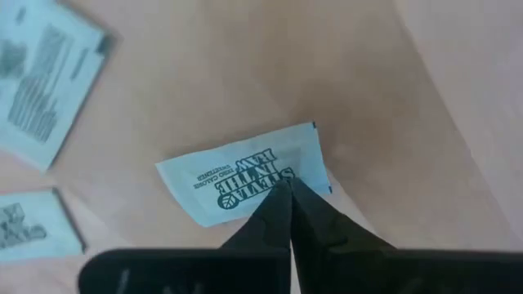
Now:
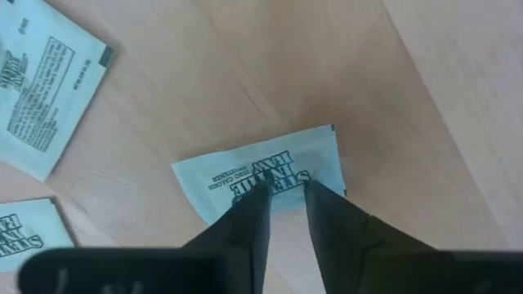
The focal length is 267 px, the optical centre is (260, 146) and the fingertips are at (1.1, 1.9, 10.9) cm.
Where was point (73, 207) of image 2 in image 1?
[74, 197]
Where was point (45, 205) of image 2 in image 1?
[47, 196]
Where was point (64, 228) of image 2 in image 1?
[67, 218]
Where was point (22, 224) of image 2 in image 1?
[25, 214]
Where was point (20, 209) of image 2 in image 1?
[23, 200]
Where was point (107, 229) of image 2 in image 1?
[107, 219]
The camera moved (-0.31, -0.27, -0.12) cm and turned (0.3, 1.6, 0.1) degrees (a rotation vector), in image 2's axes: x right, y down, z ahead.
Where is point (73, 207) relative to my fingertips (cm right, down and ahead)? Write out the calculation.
In image 1: (74, 197)
Lens distortion: small
Without the rotation = (74, 197) rotated by (-0.3, -1.6, -0.1) degrees = (63, 200)
Disparity in x = 63 − 73 = -10 px
Pixels from centre = 63 − 260 = -197 px
Depth = (focal length × move right − pixels from centre × move ahead) / disparity = (267 × (-0.31) − (-197) × (-0.12)) / (-10) = (-82.77 − 23.64) / (-10) = -106.41 / (-10) = 10.6 cm
Right of the camera = (x − centre x) × depth / focal length = (73 − 260) × 10.6 / 267 = -7.4 cm
Down from the camera = (y − centre y) × depth / focal length = (207 − 146) × 10.6 / 267 = 2.4 cm
From the fingertips = (right, down, depth) − fingertips = (-7.4, 2.4, 10.6) − (1.1, 1.9, 10.9) = (-8.5, 0.5, -0.3) cm
Would closing now pinch that exact spot? no
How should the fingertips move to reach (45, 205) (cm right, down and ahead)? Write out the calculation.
In image 1: (47, 196)
Lens distortion: small
Without the rotation = (47, 196) rotated by (-0.3, -1.6, -0.1) degrees = (34, 199)
Disparity in x = 34 − 45 = -11 px
Pixels from centre = 34 − 260 = -226 px
Depth = (focal length × move right − pixels from centre × move ahead) / disparity = (267 × (-0.31) − (-226) × (-0.12)) / (-11) = (-82.77 − 27.12) / (-11) = -109.89 / (-11) = 10.0 cm
Right of the camera = (x − centre x) × depth / focal length = (45 − 260) × 10.0 / 267 = -8.1 cm
Down from the camera = (y − centre y) × depth / focal length = (205 − 146) × 10.0 / 267 = 2.2 cm
From the fingertips = (right, down, depth) − fingertips = (-8.1, 2.2, 10.0) − (1.1, 1.9, 10.9) = (-9.2, 0.3, -0.9) cm
Would closing now pinch that exact spot? no
